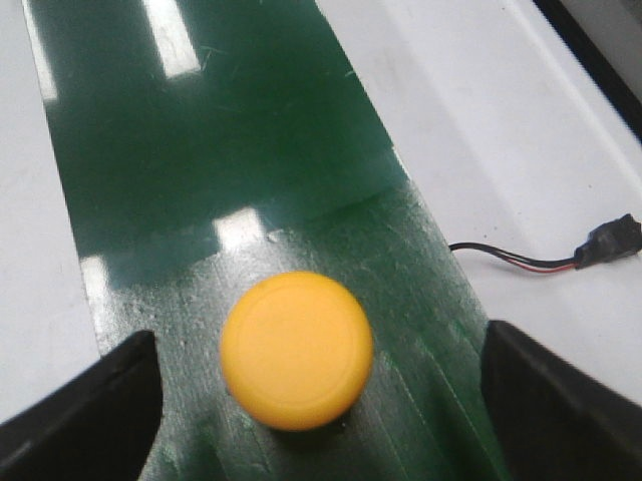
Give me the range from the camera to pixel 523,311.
270 mm.
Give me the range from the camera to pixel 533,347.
99 mm.
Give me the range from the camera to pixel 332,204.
216 mm.
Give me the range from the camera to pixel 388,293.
200 mm.
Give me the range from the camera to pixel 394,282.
202 mm.
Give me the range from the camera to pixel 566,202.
298 mm.
